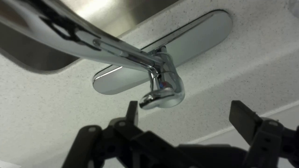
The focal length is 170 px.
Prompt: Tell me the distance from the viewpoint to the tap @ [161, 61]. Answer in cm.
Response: about 24.4 centimeters

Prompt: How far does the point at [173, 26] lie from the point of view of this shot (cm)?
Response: about 26.2 centimeters

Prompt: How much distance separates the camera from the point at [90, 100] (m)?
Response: about 0.347 meters

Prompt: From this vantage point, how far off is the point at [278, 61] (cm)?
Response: about 34.2 centimeters

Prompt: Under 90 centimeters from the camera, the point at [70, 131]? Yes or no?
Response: yes

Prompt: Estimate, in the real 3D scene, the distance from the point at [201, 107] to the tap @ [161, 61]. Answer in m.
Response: about 0.169 meters

